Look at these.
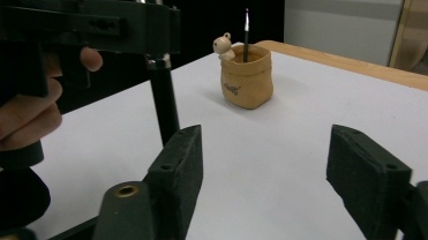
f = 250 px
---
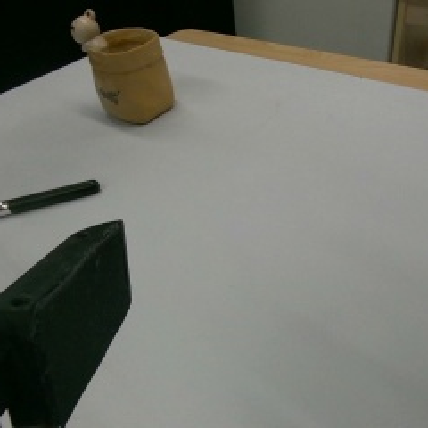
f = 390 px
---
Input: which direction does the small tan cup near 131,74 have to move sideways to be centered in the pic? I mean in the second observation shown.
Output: right
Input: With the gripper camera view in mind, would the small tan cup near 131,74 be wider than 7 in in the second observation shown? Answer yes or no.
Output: no
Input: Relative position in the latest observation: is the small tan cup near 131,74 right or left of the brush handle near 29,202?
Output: right
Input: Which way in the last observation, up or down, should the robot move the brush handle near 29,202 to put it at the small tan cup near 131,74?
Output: up
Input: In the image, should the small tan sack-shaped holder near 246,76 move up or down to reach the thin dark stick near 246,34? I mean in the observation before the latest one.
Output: up
